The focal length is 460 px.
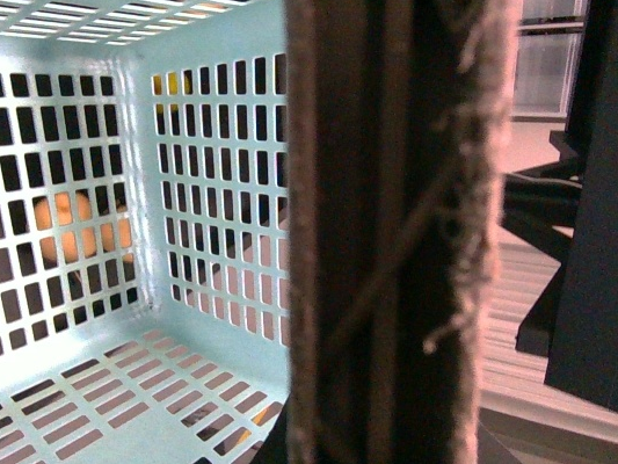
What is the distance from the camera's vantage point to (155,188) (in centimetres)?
32.0

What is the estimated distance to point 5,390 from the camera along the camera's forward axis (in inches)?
11.06

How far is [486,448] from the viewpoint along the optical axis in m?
0.06

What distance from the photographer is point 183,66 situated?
0.28m

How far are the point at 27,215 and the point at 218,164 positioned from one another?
0.12 m

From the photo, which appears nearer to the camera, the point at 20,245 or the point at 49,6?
the point at 49,6

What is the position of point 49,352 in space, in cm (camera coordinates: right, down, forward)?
(-17.0, 7.9, 30.2)

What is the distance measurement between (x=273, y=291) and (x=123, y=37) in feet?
0.60

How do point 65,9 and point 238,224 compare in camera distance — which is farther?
point 238,224

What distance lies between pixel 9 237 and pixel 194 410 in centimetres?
14.8

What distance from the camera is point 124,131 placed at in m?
0.31

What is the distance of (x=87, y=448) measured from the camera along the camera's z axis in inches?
9.48

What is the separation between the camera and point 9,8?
0.20 m

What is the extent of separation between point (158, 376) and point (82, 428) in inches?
2.17

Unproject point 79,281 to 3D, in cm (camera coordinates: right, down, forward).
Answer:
(-15.6, 3.3, 31.3)

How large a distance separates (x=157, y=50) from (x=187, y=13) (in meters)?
0.06

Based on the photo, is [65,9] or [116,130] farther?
[116,130]

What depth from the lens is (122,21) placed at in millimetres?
242

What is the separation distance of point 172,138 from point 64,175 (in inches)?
2.74

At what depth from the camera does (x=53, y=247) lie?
0.962ft

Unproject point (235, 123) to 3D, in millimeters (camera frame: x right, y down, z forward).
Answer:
(-43, -64, 274)
